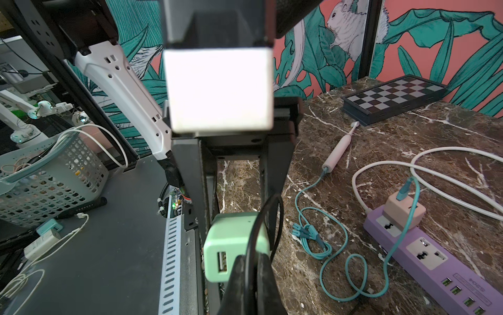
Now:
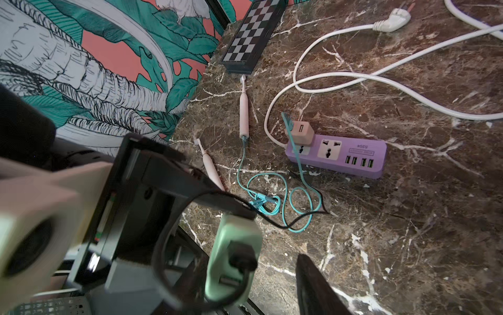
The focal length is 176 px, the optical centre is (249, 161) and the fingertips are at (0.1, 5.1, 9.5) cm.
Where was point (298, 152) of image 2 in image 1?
[383, 226]
